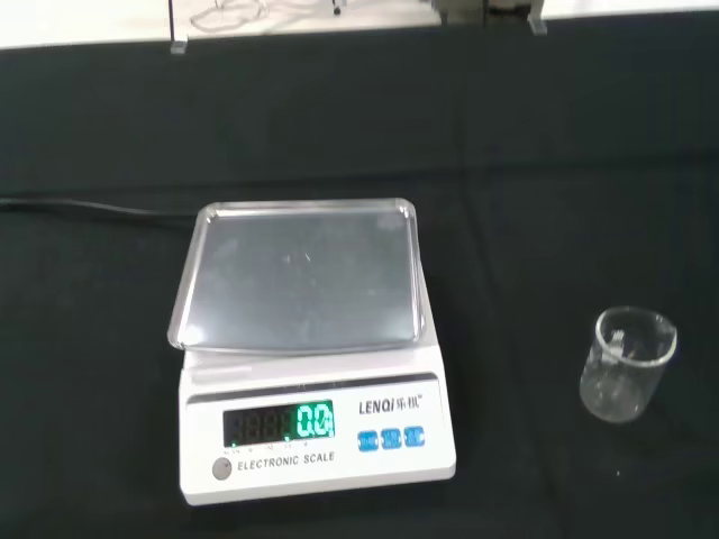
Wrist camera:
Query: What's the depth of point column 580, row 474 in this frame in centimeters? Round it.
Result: Maybe 48 centimeters.
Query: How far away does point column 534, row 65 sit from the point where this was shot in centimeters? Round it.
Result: About 88 centimeters.
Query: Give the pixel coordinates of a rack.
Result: I don't see the rack anywhere in the frame.
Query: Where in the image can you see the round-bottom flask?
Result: The camera can't see the round-bottom flask from here.
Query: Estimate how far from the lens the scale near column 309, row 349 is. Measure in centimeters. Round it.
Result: Around 48 centimeters.
